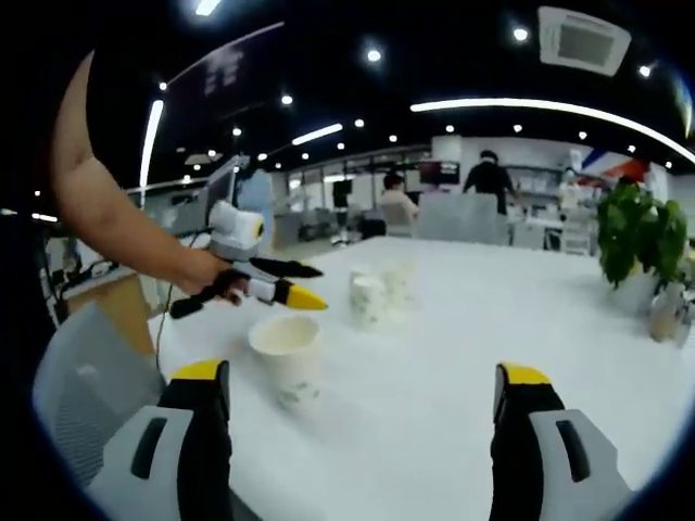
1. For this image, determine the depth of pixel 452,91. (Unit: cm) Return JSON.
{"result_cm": 270.1}
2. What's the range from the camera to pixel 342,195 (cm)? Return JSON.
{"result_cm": 492.1}
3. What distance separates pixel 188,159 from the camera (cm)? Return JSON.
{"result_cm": 386.5}
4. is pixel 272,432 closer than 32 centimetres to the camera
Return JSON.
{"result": true}
